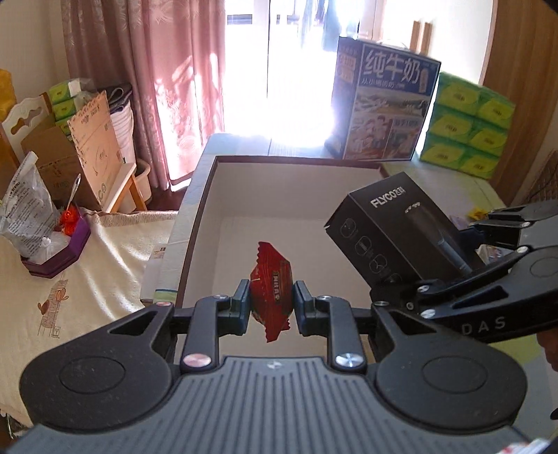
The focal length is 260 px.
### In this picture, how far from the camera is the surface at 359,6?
1092 millimetres.

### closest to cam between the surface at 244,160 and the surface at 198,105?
The surface at 244,160.

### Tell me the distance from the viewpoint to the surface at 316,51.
1388 millimetres.

